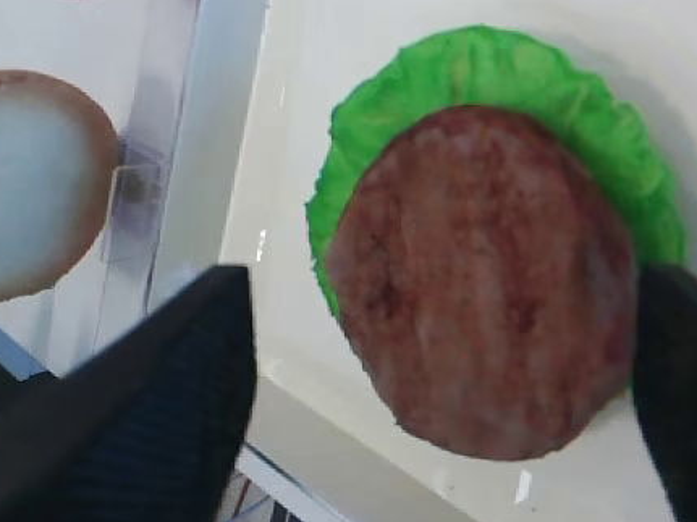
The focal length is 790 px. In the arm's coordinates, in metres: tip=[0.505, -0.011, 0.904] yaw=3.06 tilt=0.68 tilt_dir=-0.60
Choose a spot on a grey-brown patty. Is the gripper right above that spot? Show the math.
Grey-brown patty: at (482, 262)
Where the gripper would land: (654, 236)
Gap right in the picture ≈ -0.035 m
Gap up in the picture ≈ -0.006 m
Picture right, in the arm's axes = (cos(yaw), sin(yaw)) = (cos(3.06), sin(3.06)) = (-0.997, 0.082)
Picture up, in the arm's axes = (-sin(yaw), cos(yaw)) = (-0.082, -0.997)
Move = gap right × picture right + gap up × picture up = -0.035 × (-0.997, 0.082) + (-0.006) × (-0.082, -0.997) = (0.035, 0.003) m
Goal = tip + move = (0.505, -0.011) + (0.035, 0.003) = (0.540, -0.008) m
Distance to move = √(0.035² + 0.003²) = 0.035 m
Lined up (within 0.02 m)? 0.035 ≥ 0.02, so no
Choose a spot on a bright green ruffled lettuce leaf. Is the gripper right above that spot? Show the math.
Bright green ruffled lettuce leaf: at (471, 65)
Where the gripper would land: (654, 236)
Gap right in the picture ≈ -0.055 m
Gap up in the picture ≈ 0.045 m
Picture right, in the arm's axes = (cos(yaw), sin(yaw)) = (cos(3.06), sin(3.06)) = (-0.997, 0.082)
Picture up, in the arm's axes = (-sin(yaw), cos(yaw)) = (-0.082, -0.997)
Move = gap right × picture right + gap up × picture up = -0.055 × (-0.997, 0.082) + 0.045 × (-0.082, -0.997) = (0.051, -0.049) m
Goal = tip + move = (0.505, -0.011) + (0.051, -0.049) = (0.556, -0.060) m
Distance to move = √(0.051² + (-0.049)²) = 0.071 m
Lined up (within 0.02 m)? 0.071 ≥ 0.02, so no
